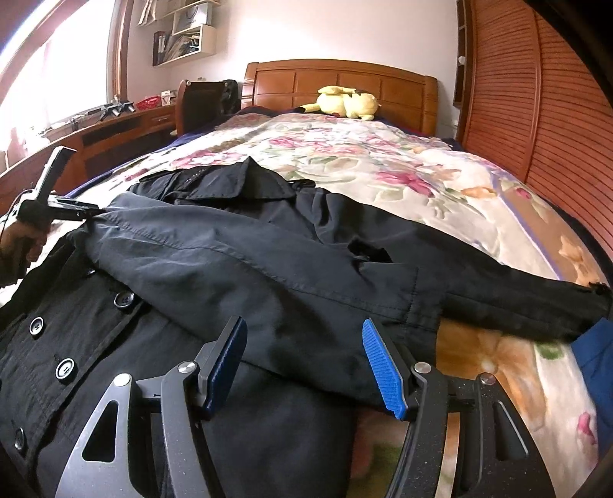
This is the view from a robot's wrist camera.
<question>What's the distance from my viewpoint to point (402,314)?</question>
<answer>14.3 centimetres</answer>
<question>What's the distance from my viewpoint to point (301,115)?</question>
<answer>120.4 centimetres</answer>
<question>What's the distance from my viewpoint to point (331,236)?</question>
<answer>23.5 centimetres</answer>
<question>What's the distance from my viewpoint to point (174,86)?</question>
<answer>148.9 centimetres</answer>
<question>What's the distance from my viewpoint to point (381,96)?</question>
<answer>127.2 centimetres</answer>
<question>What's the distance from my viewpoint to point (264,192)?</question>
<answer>31.5 centimetres</answer>
